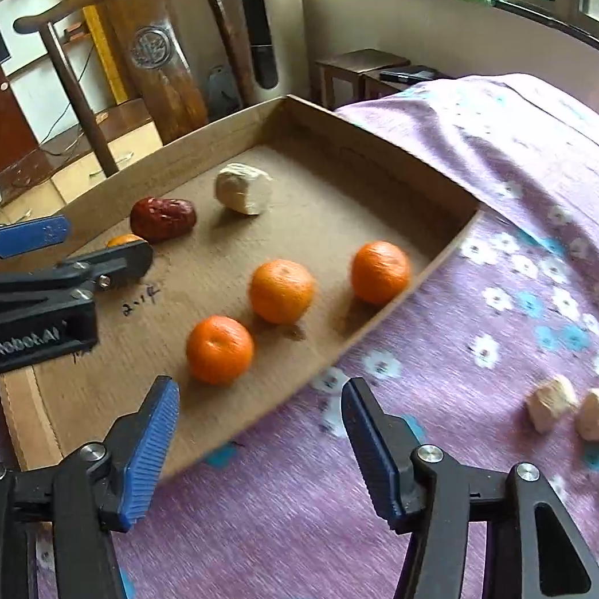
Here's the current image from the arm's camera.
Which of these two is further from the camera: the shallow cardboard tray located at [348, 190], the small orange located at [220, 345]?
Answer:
The shallow cardboard tray.
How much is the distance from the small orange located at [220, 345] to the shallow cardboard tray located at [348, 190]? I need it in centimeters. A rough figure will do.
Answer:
16 cm.
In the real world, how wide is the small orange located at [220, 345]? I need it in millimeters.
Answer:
34 mm.
